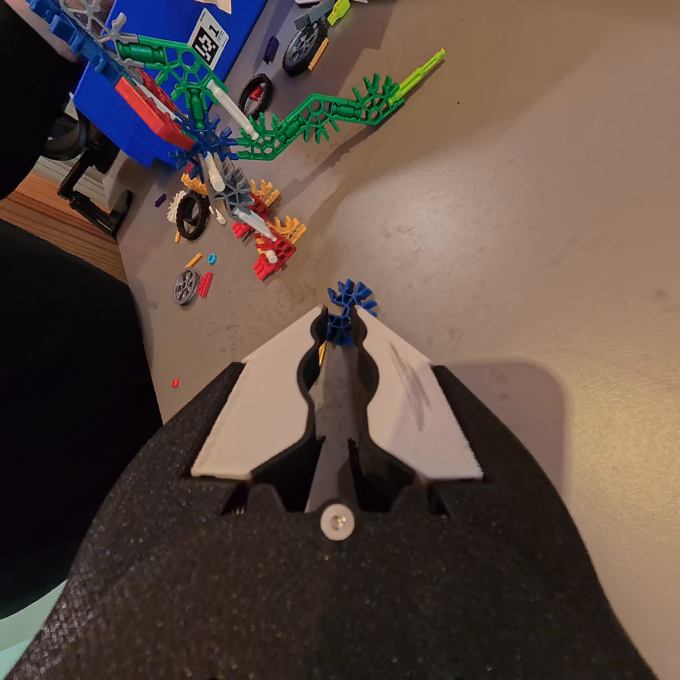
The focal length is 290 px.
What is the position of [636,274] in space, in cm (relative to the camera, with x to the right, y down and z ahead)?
(10.4, -2.3, 10.0)

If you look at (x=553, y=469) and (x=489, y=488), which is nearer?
(x=489, y=488)

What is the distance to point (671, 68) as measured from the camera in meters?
0.107

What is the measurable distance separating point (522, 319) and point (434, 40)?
18.6 cm

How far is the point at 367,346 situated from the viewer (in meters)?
0.105

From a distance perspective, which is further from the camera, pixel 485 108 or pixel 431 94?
pixel 431 94

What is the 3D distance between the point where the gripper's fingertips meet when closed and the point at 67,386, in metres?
0.248

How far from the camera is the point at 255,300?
21.8cm

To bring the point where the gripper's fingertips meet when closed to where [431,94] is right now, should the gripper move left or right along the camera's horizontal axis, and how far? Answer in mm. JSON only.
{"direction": "right", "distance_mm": 53}

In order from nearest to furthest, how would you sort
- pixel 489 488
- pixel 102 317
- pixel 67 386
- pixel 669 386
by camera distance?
pixel 489 488 < pixel 669 386 < pixel 67 386 < pixel 102 317

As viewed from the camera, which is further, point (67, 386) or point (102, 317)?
point (102, 317)

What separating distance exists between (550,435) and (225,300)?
0.758 ft

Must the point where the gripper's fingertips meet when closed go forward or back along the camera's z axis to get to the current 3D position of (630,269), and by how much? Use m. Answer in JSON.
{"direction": "back", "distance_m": 0.052}

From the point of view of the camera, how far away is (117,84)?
0.121 meters

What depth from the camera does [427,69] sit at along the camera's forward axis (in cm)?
16.6

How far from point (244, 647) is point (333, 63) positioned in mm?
325

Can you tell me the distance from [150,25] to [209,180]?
287mm

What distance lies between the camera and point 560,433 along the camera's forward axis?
0.333ft

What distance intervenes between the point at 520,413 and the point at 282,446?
93 mm

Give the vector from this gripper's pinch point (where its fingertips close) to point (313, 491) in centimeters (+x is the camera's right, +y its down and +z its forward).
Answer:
(-1.5, 9.6, 0.0)

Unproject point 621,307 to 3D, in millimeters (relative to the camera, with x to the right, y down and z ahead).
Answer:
(99, -11, 100)

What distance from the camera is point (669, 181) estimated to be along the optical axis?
10.0cm

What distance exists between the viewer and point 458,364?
12.6 cm

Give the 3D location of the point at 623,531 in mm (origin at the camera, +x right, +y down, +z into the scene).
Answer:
(88, 59, 88)

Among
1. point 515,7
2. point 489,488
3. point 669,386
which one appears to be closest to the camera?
point 489,488

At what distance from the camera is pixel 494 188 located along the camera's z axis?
0.441 feet

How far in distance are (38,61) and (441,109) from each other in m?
0.402
